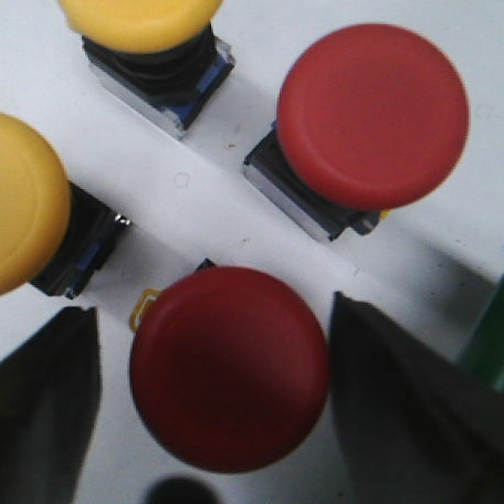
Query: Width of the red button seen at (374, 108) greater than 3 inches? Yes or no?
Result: no
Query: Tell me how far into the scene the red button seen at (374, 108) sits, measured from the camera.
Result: 0.108 meters
